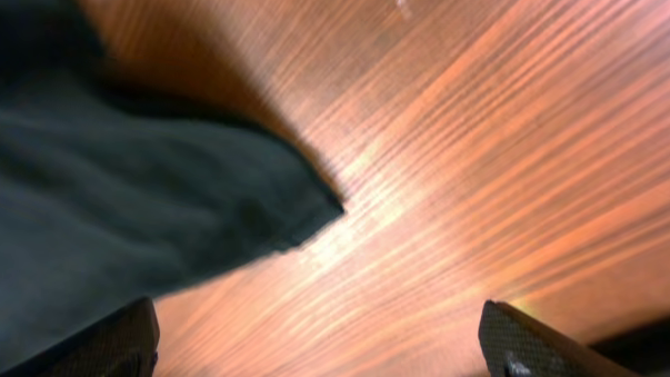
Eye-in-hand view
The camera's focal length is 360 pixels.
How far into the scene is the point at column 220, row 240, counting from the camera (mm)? 171
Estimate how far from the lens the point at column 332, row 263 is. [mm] 184
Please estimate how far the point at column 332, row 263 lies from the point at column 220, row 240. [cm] 5.6
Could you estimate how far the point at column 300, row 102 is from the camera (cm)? 12.4
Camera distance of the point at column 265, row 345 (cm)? 24.7
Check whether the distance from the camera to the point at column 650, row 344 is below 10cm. Nope.
